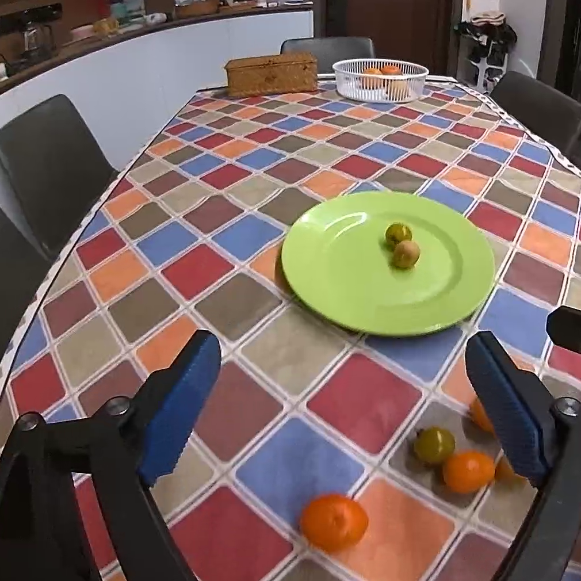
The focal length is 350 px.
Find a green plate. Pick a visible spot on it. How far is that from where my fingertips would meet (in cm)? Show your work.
Where the fingertips would meet: at (342, 332), depth ≈ 13.1 cm
Green plate: at (347, 275), depth ≈ 35.2 cm
Ahead = object depth - fingertip depth = 35.2 - 13.1 = 22.1 cm
Right of the fingertips ≈ 0.5 cm
Down from the fingertips ≈ 0.1 cm
Total distance = sqrt(ahead^2 + right^2 + down^2) = sqrt(22.1^2 + 0.5^2 + 0.1^2) = 22.1 cm
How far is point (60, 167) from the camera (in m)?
0.763
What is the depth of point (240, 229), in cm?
42.3
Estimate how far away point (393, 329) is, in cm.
28.1
